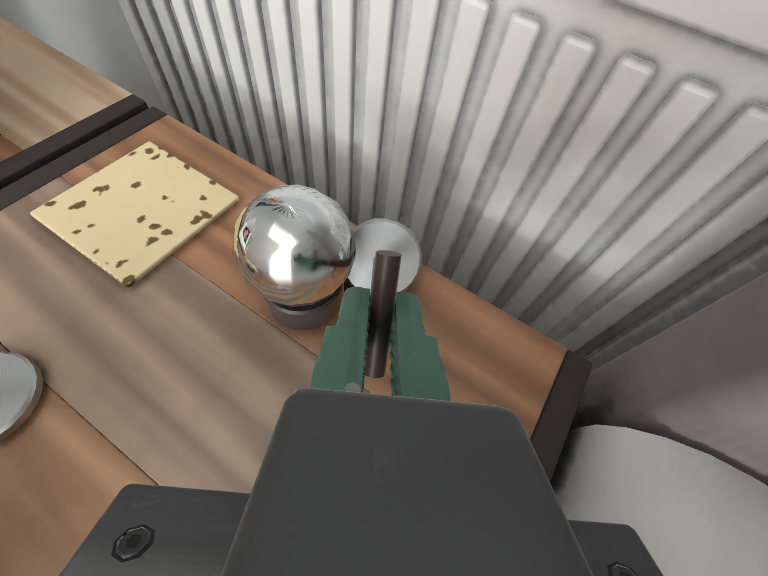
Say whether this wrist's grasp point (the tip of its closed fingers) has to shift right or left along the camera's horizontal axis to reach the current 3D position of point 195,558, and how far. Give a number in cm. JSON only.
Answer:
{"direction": "left", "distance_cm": 2.3}

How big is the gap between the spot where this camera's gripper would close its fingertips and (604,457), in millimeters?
144

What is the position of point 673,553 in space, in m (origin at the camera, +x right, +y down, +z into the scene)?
(0.121, 0.111, 0.156)

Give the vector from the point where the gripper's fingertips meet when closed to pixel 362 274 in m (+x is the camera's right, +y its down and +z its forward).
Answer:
(-0.012, -0.017, 0.074)

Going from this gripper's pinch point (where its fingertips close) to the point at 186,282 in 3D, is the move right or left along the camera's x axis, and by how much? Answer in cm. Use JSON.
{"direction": "left", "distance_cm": 13.0}

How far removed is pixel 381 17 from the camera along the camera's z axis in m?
0.264

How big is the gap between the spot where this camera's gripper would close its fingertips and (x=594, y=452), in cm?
14.4

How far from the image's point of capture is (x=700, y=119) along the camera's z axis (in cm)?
21.1

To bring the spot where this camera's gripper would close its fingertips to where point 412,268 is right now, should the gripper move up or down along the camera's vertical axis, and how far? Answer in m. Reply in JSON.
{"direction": "up", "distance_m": 0.021}

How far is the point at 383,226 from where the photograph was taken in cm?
23.2

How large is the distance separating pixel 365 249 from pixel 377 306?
0.097 m

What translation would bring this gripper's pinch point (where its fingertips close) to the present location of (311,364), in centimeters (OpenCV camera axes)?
(-4.3, 3.8, 6.1)

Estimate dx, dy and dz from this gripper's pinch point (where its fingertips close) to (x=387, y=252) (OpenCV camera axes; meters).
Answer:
(0.003, -0.022, -0.024)

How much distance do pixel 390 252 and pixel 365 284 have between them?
10.1 centimetres

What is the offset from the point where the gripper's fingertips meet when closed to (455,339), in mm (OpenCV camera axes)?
(49, 26, 78)

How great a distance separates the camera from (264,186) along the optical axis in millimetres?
300

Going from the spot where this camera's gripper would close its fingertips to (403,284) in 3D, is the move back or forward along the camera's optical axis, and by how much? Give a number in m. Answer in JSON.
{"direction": "forward", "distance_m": 0.076}

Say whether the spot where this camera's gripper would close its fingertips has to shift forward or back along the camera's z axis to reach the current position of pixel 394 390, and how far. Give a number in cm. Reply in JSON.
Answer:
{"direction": "back", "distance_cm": 5.6}

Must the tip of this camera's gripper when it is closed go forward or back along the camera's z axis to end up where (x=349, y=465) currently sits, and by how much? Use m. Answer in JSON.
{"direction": "back", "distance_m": 0.130}
